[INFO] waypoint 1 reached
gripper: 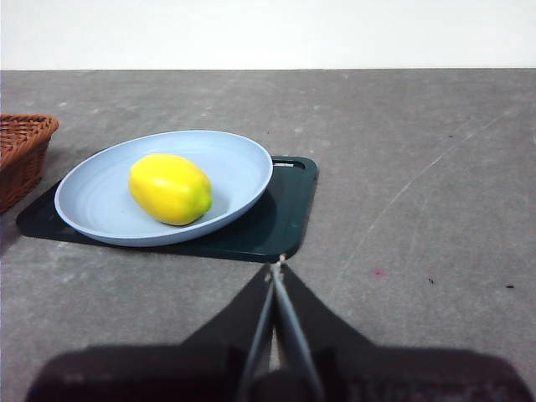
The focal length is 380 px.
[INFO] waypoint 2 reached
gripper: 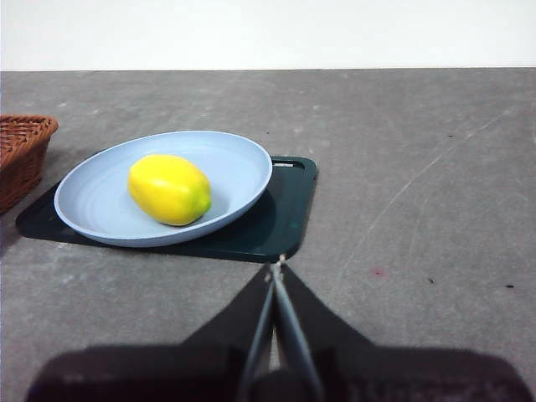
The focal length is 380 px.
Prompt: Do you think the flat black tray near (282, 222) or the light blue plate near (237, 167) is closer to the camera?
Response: the flat black tray

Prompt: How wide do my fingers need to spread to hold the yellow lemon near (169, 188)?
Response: roughly 7.3 centimeters

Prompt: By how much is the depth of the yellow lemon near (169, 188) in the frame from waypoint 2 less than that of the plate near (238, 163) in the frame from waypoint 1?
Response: 9.6 centimeters

